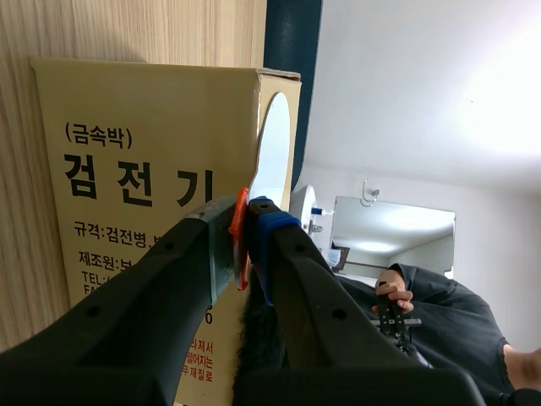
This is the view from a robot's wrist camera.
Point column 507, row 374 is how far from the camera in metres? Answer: It's about 0.900 meters away.
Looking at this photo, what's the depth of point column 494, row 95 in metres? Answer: 1.590 meters, roughly.
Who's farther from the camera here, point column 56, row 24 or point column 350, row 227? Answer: Point column 350, row 227, by depth.
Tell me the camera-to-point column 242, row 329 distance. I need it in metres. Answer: 0.155 meters or so.
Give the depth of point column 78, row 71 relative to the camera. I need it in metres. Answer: I'd estimate 0.138 meters.
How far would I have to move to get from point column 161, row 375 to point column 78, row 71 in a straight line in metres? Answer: 0.127 meters or so.
